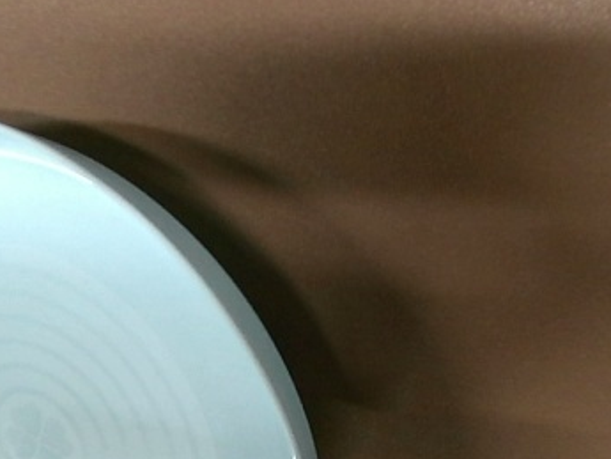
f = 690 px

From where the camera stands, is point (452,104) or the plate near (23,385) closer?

Measured from the camera, the closer of point (452,104) and the plate near (23,385) is point (452,104).

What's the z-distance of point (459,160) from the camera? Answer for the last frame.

The image puts point (459,160) at a depth of 142mm.

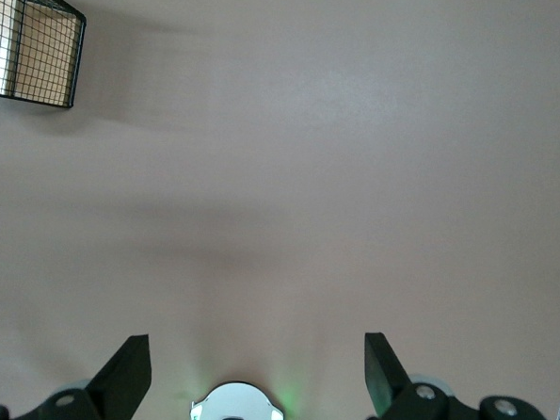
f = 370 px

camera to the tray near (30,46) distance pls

The camera sees the tray near (30,46) at a depth of 497mm.

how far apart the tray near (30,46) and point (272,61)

The tray near (30,46) and point (272,61) sit about 357mm from each other.

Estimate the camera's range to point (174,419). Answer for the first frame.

The depth of point (174,419) is 177mm.

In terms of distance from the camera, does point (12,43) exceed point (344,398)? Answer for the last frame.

No

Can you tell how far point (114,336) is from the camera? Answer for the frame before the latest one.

The distance between the camera and point (114,336) comes out to 177mm.

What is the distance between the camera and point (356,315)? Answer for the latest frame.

From where the picture was taken, point (356,315) is about 714mm away.

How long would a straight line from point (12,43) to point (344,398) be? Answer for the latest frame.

Taking depth into account, point (12,43) and point (344,398) are 822mm apart.

